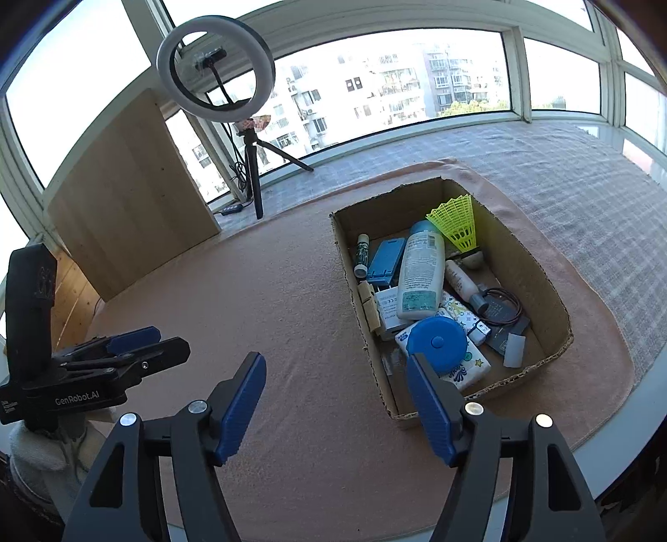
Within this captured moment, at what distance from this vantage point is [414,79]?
1.606 feet

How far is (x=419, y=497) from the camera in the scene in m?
0.15

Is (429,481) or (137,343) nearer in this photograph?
(429,481)

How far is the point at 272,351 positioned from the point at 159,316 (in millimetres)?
312

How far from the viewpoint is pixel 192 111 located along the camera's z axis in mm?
382

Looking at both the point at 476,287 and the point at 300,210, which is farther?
the point at 300,210

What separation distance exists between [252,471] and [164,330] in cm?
32.0

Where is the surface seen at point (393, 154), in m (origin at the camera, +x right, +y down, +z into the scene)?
(0.137, -0.317, 0.535)

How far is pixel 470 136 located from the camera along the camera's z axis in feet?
1.67

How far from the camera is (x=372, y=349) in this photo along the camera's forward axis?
0.692ft

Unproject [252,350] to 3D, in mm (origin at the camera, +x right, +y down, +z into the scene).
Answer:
(-104, 77, 308)

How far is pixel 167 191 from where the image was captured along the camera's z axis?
47.0 cm

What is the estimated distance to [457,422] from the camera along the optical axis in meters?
0.07

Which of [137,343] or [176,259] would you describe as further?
[176,259]

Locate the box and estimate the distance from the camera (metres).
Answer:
(538,267), 0.178 metres

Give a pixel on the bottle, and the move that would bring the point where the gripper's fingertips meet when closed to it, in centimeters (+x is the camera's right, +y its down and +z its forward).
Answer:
(421,271), offset (8.4, -5.4, 11.2)

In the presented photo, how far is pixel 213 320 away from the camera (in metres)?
0.37

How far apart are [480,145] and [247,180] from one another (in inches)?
22.48

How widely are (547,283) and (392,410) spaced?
0.17m
